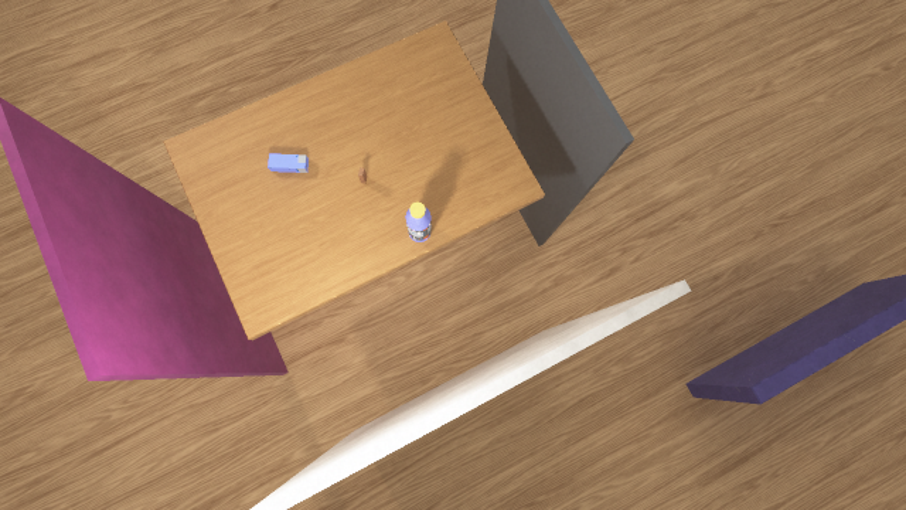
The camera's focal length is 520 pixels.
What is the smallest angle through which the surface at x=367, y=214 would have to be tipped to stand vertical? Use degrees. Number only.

90

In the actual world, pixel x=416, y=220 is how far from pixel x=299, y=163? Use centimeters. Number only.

33.4

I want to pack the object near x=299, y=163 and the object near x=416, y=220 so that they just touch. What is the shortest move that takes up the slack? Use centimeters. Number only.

26.6

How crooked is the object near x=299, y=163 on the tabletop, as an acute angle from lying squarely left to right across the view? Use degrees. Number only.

2

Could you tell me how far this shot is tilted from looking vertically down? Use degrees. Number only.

13

